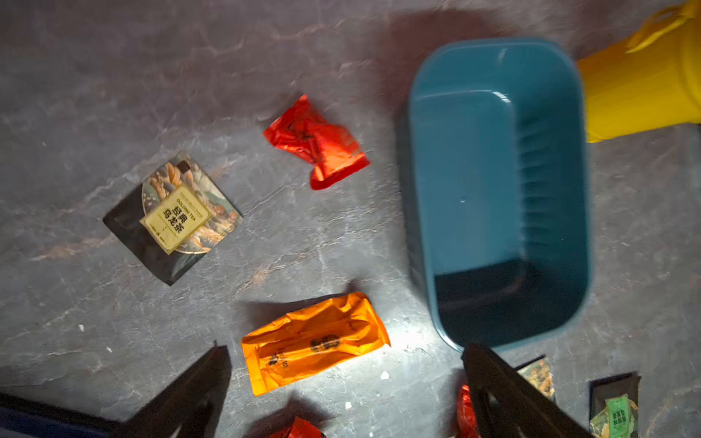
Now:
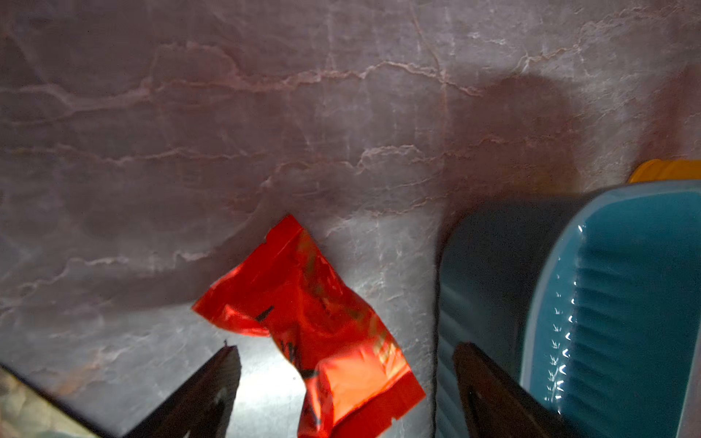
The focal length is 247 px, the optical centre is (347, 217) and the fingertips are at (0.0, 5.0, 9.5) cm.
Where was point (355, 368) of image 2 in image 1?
[337, 152]
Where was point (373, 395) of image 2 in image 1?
[346, 166]
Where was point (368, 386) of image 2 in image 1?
[344, 161]
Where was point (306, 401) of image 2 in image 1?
[314, 170]
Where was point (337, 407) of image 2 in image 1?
[329, 167]
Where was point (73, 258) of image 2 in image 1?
[216, 116]
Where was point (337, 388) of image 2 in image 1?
[329, 159]
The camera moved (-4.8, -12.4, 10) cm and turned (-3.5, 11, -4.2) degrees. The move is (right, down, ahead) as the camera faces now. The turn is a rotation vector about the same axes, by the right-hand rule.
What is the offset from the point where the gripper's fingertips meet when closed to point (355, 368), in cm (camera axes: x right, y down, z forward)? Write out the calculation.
Same point in image 1: (337, 152)
Lens distortion: small, but non-square pixels can throw off triangulation
Depth: about 9.2 cm
Right of the camera: about 0.3 cm
Down from the camera: about 5.3 cm
From the fingertips = (right, down, depth) - fingertips = (0.3, 5.3, 9.2) - (0.0, 5.0, 9.5) = (0.3, 0.3, -0.3) cm
Between the fingers? yes
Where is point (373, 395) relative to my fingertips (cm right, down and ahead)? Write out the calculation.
Same point in image 1: (346, 166)
Lens distortion: small
With the camera's turn undone = (346, 166) rotated by (3.5, -11, 4.2) degrees = (302, 147)
Parallax in y = 147 - 395 = -248 px
Pixels from centre = 147 - 217 = -70 px
Depth = (focal length * move down - pixels from centre * move ahead) / parallax = (247 * (-12.4) - (-70) * 10) / (-248) = (-3062.8 - (-700)) / (-248) = -2362.8 / (-248) = 9.5 cm
Right of the camera: about 1.0 cm
Down from the camera: about 6.5 cm
From the fingertips = (right, down, depth) - fingertips = (1.0, 6.5, 9.5) - (0.0, 5.0, 9.5) = (1.0, 1.5, 0.0) cm
Between the fingers? maybe
